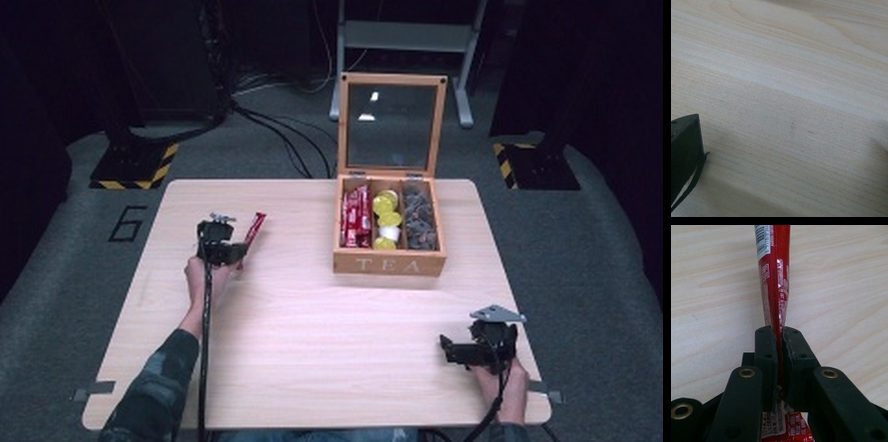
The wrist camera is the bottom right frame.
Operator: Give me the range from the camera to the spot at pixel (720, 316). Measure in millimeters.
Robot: 140
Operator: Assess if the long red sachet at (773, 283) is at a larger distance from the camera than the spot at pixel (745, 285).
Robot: no
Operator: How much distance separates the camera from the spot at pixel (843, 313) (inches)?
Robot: 6.3
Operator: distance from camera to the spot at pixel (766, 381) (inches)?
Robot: 3.1
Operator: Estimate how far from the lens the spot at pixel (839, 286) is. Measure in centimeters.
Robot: 17.0
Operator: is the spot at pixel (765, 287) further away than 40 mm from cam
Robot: yes
